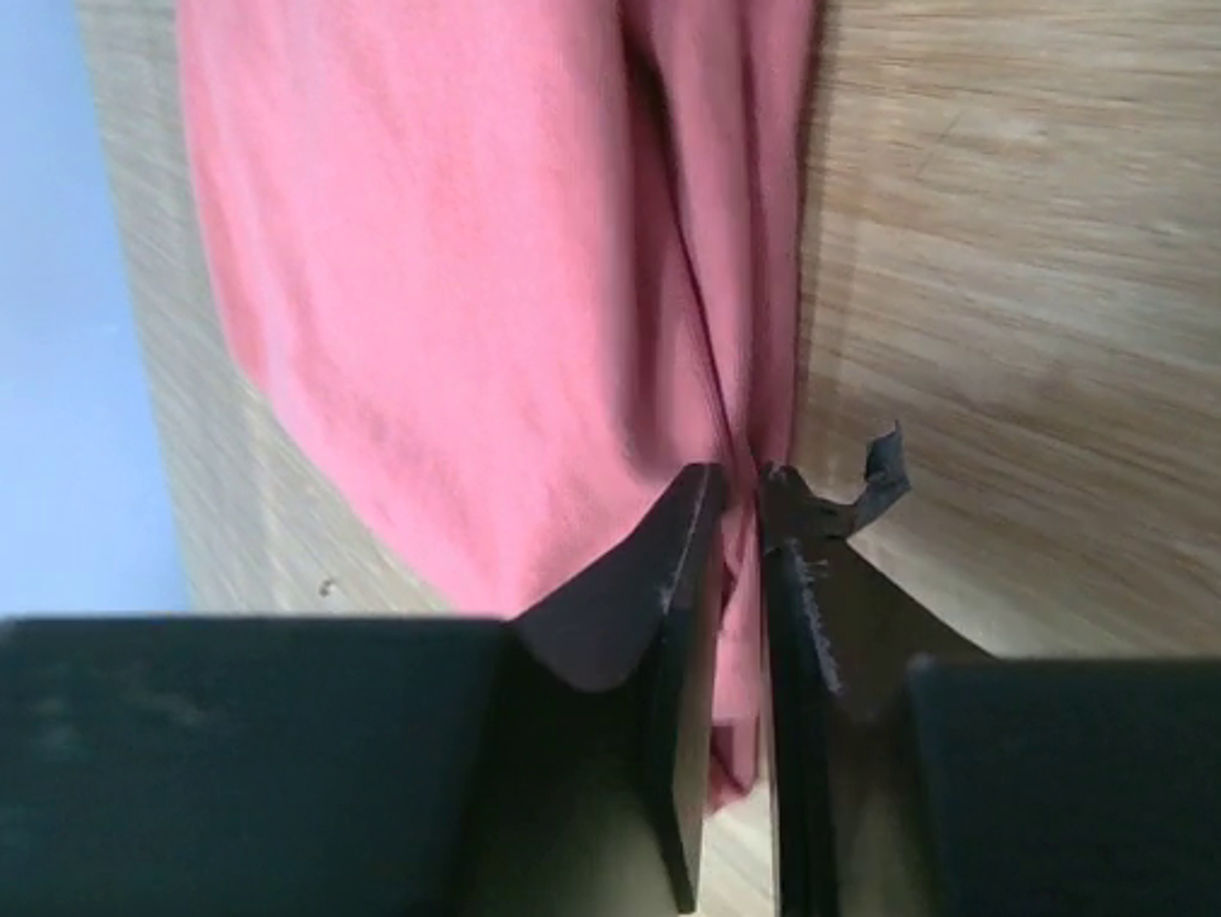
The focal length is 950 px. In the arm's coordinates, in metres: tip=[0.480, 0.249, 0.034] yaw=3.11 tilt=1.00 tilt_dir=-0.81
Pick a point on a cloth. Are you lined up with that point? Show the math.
Cloth: at (495, 34)
Where the gripper would land if lowered vertically: (736, 491)
Offset right in the image: about -0.034 m
Offset up in the image: about 0.069 m
Image right, in the arm's axes = (cos(yaw), sin(yaw)) = (cos(3.11), sin(3.11)) = (-1.000, 0.032)
Image up, in the arm's axes = (-sin(yaw), cos(yaw)) = (-0.032, -1.000)
Move = offset right * image right + offset up * image up = -0.034 * (-1.000, 0.032) + 0.069 * (-0.032, -1.000) = (0.032, -0.070) m
New position = tip + move = (0.480, 0.249) + (0.032, -0.070) = (0.512, 0.179) m
Length of the move = sqrt(0.032^2 + (-0.070)^2) = 0.077 m
Lined up (within 0.02 m)? 0.077 >= 0.02, so no
